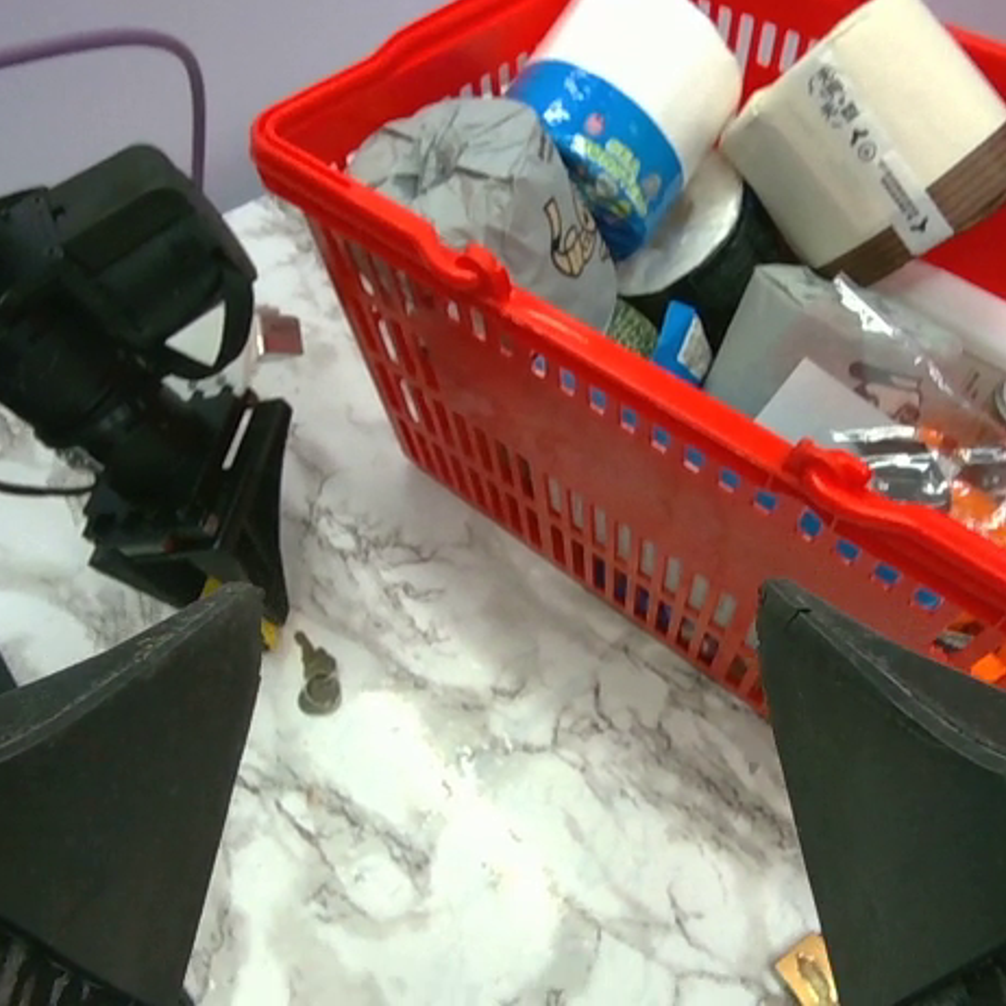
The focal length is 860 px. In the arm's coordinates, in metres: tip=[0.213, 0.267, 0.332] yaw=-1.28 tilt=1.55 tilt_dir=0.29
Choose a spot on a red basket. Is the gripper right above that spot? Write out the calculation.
Red basket: pixel (630, 477)
Going straight down, the gripper lands at: (521, 958)
Gap right in the image ≈ 0.048 m
Gap up in the image ≈ 0.158 m
Image right, in the arm's axes = (cos(yaw), sin(yaw)) = (cos(-1.28), sin(-1.28)) = (0.287, -0.958)
Image up, in the arm's axes = (-sin(yaw), cos(yaw)) = (0.958, 0.287)
Move = gap right * image right + gap up * image up = 0.048 * (0.287, -0.958) + 0.158 * (0.958, 0.287) = (0.165, -0.001) m
Goal = tip + move = (0.213, 0.267) + (0.165, -0.001) = (0.378, 0.266) m
Distance to move = sqrt(0.165^2 + (-0.001)^2) = 0.165 m
Lined up (within 0.02 m)? 0.165 >= 0.02, so no
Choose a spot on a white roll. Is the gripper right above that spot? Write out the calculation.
White roll: pixel (634, 81)
Going straight down, the gripper lands at: (521, 958)
Gap right in the image ≈ 0.057 m
Gap up in the image ≈ 0.340 m
Image right, in the arm's axes = (cos(yaw), sin(yaw)) = (cos(-1.28), sin(-1.28)) = (0.287, -0.958)
Image up, in the arm's axes = (-sin(yaw), cos(yaw)) = (0.958, 0.287)
Move = gap right * image right + gap up * image up = 0.057 * (0.287, -0.958) + 0.340 * (0.958, 0.287) = (0.342, 0.043) m
Goal = tip + move = (0.213, 0.267) + (0.342, 0.043) = (0.555, 0.310) m
Distance to move = sqrt(0.342^2 + 0.043^2) = 0.345 m
Lined up (within 0.02 m)? 0.345 >= 0.02, so no
